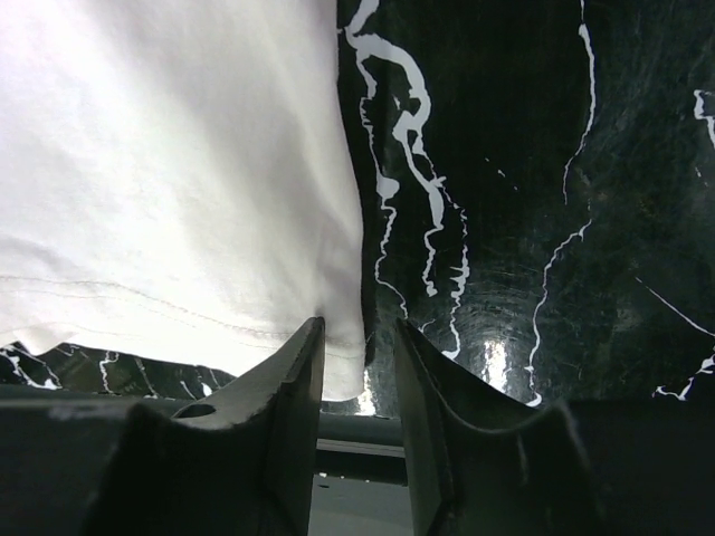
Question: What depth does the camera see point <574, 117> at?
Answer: 11.1 centimeters

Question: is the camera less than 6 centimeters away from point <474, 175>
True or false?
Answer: false

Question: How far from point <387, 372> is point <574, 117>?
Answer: 10.9 centimeters

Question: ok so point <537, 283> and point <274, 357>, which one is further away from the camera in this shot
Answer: point <537, 283>

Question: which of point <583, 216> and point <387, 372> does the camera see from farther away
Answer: point <387, 372>

